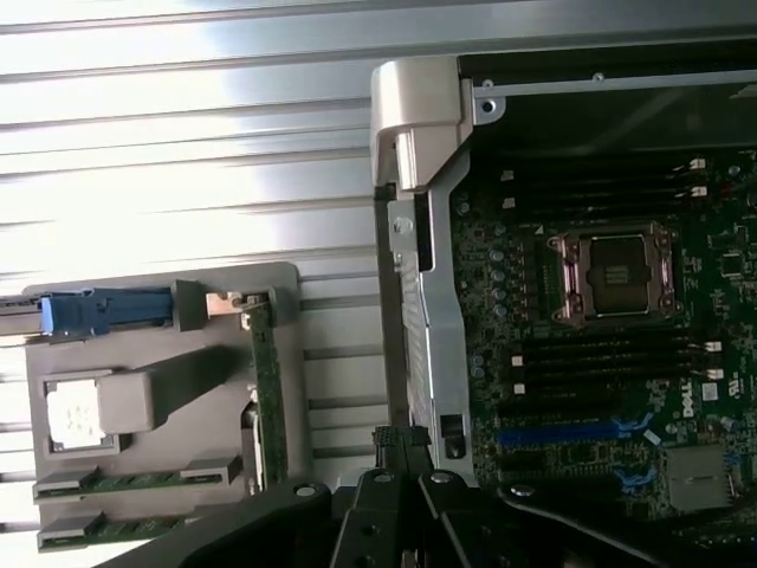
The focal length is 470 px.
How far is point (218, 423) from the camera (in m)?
0.361
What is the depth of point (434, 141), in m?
0.207
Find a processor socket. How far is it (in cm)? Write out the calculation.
Position in the image: (616, 266)
Edge pixels: (562, 278), (673, 270)
Size in pixels = √((673 − 562)² + (278 − 270)²) = 111 px
Actual size ≈ 8.6 cm
Depth = focal length × actual size ÷ size in pixels = 470 × 8.6 ÷ 111 = 36.4 cm
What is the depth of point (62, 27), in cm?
37.0
